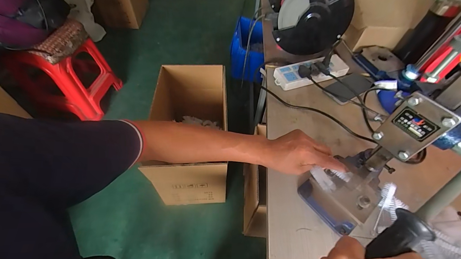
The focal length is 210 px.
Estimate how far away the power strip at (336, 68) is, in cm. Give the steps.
Opposite edges: (274, 82), (347, 65)
Physical size ≈ 23.6 cm
Size in pixels = √((347 - 274)² + (82 - 65)²) = 75 px
Distance from the camera = focal length × physical size / size in pixels = 210 × 23.6 / 75 = 66.1 cm
